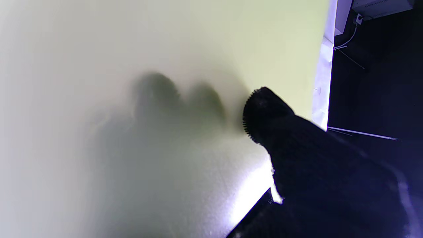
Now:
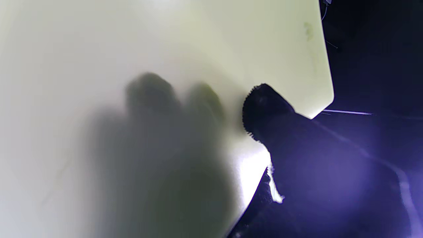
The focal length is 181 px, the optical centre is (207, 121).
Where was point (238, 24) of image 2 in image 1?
[313, 65]
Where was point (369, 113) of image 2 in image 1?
[393, 138]
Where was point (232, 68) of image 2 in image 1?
[307, 95]
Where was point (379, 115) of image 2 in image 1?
[404, 141]
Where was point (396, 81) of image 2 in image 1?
out of view
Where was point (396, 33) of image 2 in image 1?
out of view
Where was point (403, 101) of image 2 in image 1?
out of view
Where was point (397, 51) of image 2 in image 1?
out of view
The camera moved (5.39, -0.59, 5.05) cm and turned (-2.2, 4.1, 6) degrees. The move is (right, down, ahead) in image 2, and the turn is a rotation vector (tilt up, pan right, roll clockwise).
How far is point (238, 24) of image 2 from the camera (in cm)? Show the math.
Match in image 1: (313, 65)
Lens distortion: small
Corrected for the turn = (313, 65) rotated by (2.2, -4.1, -6) degrees = (291, 50)
Shift in x = 291 - 238 = 53 px
Pixels from centre = 291 - 207 = 84 px
Depth = (focal length * move right - pixels from centre * move ahead) / shift = (181 * 5.39 - 84 * 5.05) / 53 = (975.59 - 424.2) / 53 = 551.39 / 53 = 10.4 cm
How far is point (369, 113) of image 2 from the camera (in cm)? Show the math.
Match in image 1: (393, 138)
Lens distortion: too large to triangulate
Depth by eye ≈ 168.0 cm
